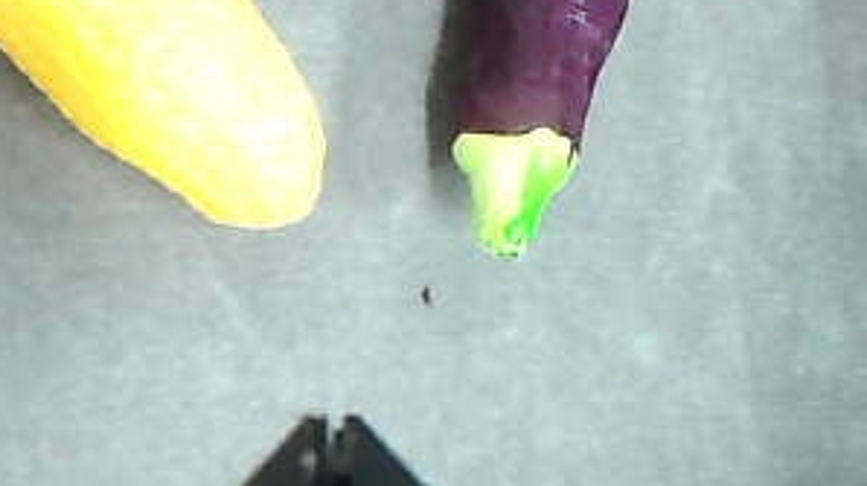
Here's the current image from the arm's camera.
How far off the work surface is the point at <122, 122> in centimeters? 2.5
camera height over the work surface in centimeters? 25.2
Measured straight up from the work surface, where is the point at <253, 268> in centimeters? 0.0
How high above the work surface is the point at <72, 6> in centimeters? 3.4
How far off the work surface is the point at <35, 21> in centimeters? 2.8
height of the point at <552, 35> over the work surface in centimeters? 3.1
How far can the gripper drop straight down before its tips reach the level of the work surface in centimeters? 13.2
